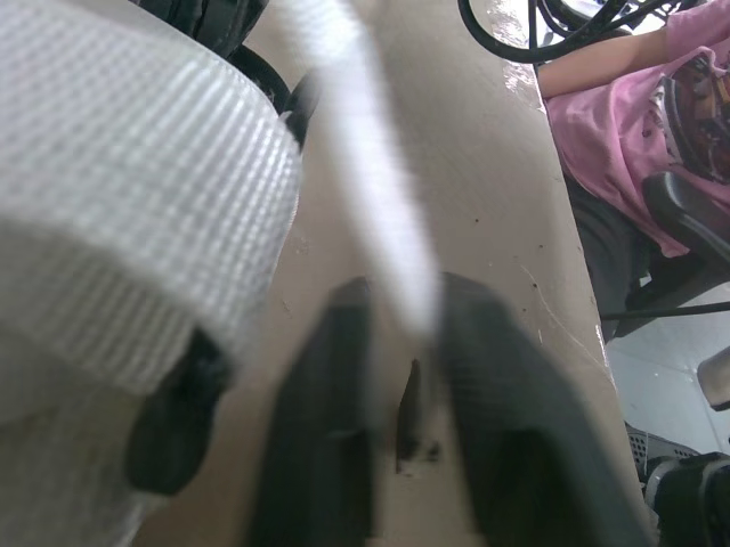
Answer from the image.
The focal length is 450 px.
The camera sees the spot at pixel (575,149) at a depth of 29.9 in.
In this image, the spot at pixel (633,56) is behind the spot at pixel (544,180) by roughly 22.7 in.
The spot at pixel (633,56) and the spot at pixel (501,242) sit about 32.6 in from each other.
The spot at pixel (670,145) is farther from the camera than the spot at pixel (501,242) by 20.7 in.
The camera depth at the spot at pixel (542,137) is 9.0 in.
The spot at pixel (542,137) and the spot at pixel (544,180) are 1.4 in apart.
The segment joining the spot at pixel (575,149) and the spot at pixel (670,145) has a length of 5.4 in.
